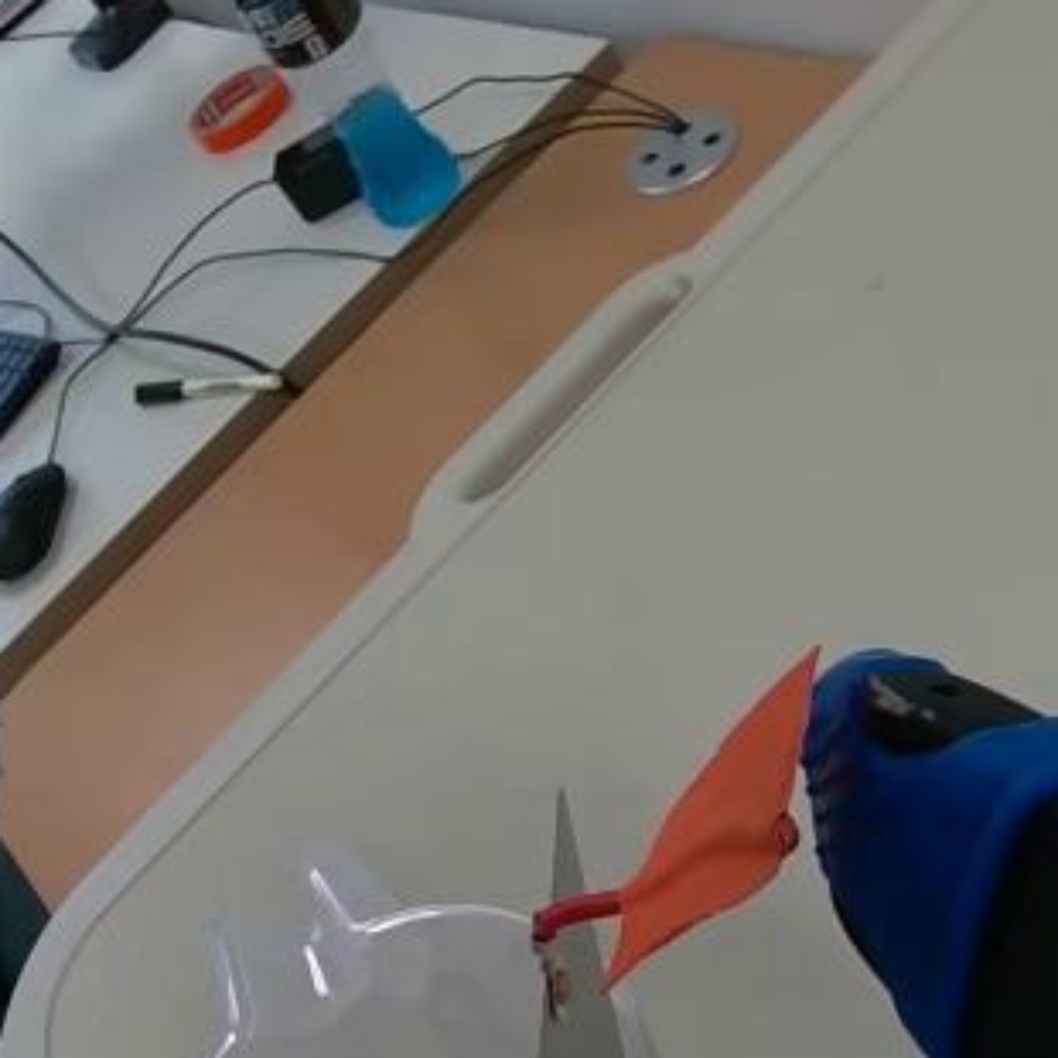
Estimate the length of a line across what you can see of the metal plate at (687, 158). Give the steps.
True size ≈ 7.4 cm
Edge pixels: (629, 179), (736, 125)
Size in pixels = √((736 − 629)² + (179 − 125)²) = 120 px
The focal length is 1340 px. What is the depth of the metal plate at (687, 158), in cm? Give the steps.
Distance = focal length × true size ÷ size in pixels = 1340 × 7.4 ÷ 120 = 82.6 cm
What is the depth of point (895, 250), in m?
0.394
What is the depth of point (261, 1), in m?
0.814
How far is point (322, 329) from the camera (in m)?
0.909
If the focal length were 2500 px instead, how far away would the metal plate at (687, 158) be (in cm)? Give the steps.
Distance = focal length × true size ÷ size in pixels = 2500 × 7.4 ÷ 120 = 154.2 cm
